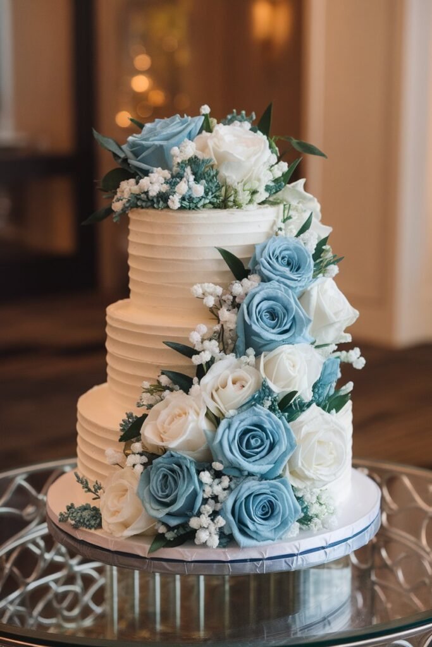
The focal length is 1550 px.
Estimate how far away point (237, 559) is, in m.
1.325
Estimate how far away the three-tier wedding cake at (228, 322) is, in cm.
136.5
